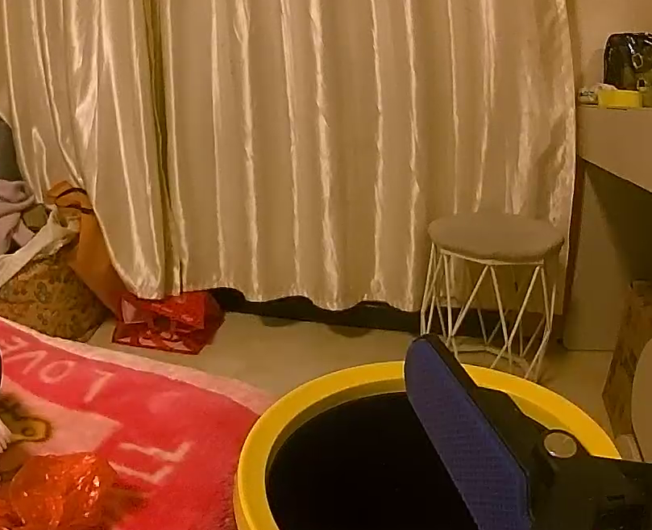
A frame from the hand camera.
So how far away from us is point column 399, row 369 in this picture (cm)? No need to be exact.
roughly 43 cm
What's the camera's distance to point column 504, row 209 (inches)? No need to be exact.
roughly 54 in
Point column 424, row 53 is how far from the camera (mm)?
roughly 1288 mm
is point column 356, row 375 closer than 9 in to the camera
no
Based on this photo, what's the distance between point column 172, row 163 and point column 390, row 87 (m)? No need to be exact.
roughly 0.73 m
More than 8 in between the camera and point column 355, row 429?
yes
